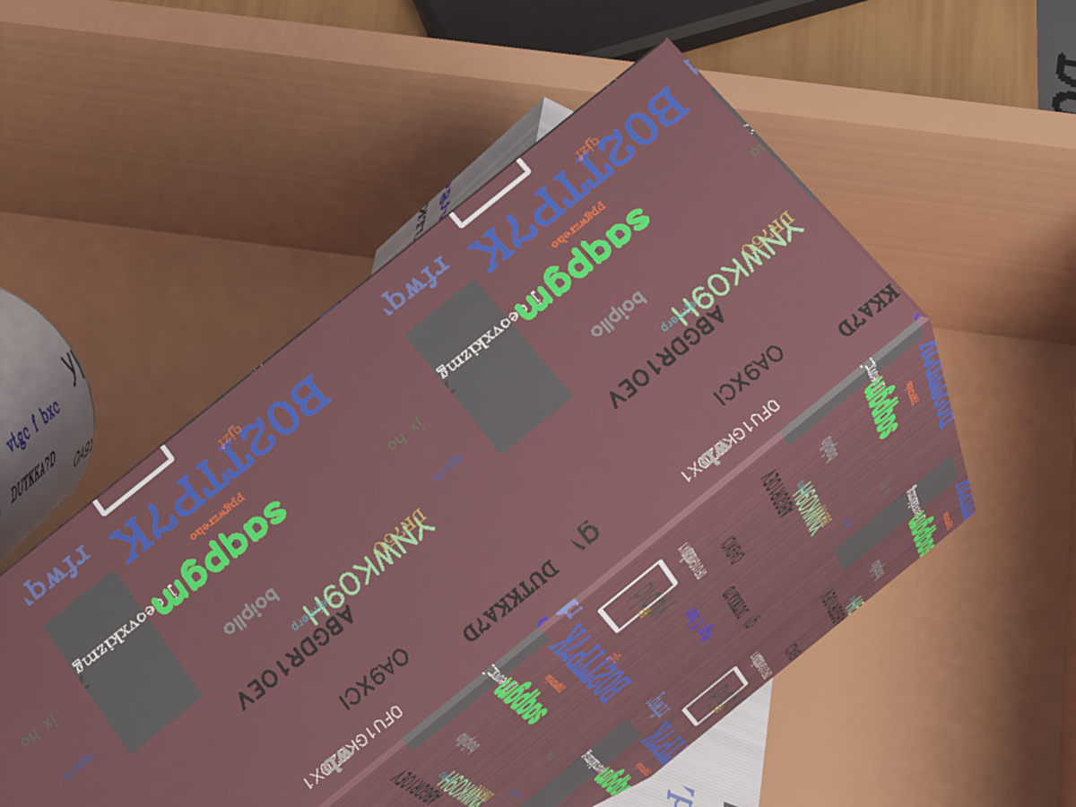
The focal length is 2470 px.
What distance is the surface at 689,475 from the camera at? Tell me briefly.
From the lens, the surface at 689,475 is about 34.6 centimeters away.
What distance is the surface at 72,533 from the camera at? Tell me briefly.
From the lens, the surface at 72,533 is about 36.6 centimeters away.
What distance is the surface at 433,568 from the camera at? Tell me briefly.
From the lens, the surface at 433,568 is about 35.1 centimeters away.
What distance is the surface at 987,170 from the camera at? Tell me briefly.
From the lens, the surface at 987,170 is about 51.4 centimeters away.
